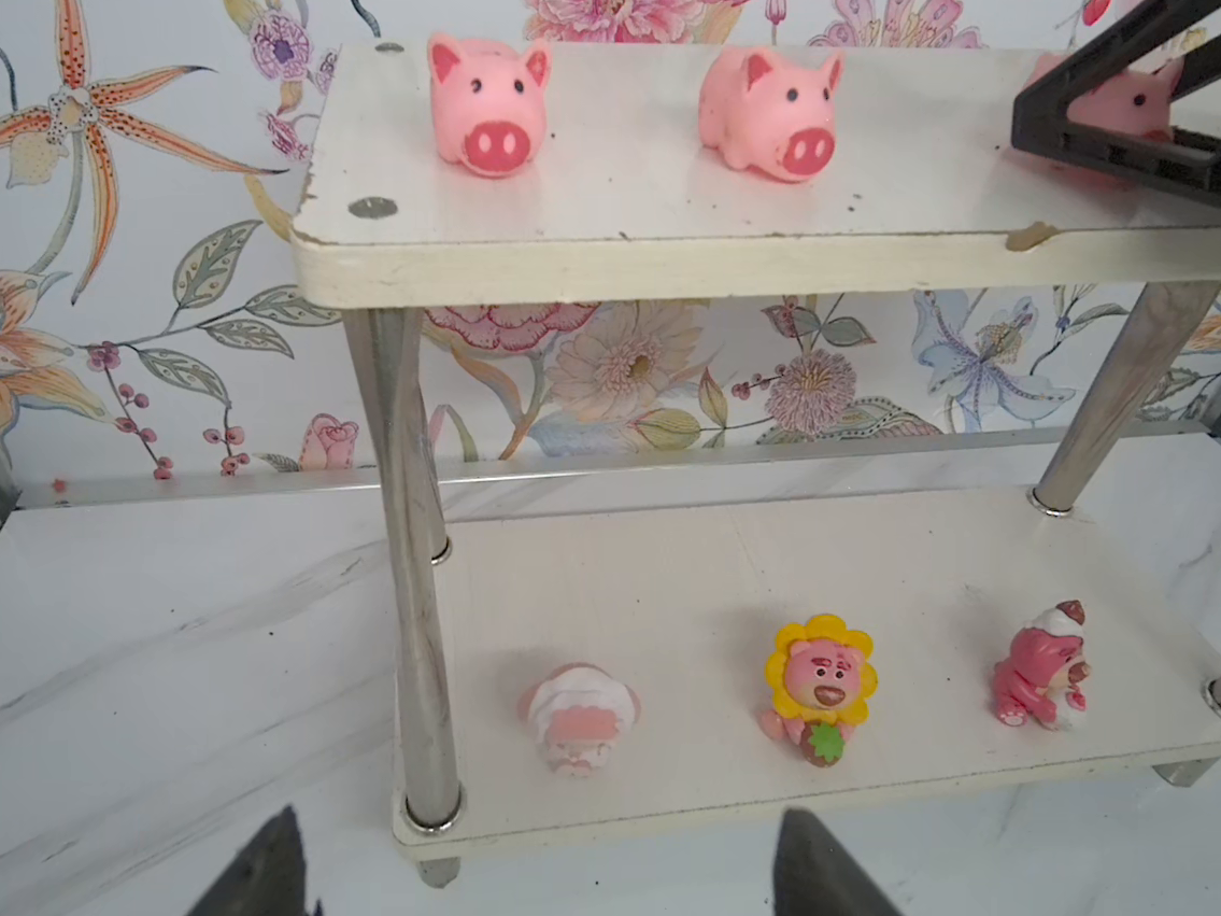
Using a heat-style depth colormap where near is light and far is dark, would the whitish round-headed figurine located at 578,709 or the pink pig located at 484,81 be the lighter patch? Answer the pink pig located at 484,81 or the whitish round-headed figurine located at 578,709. the pink pig
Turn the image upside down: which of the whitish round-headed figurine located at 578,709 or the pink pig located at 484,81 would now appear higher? the whitish round-headed figurine
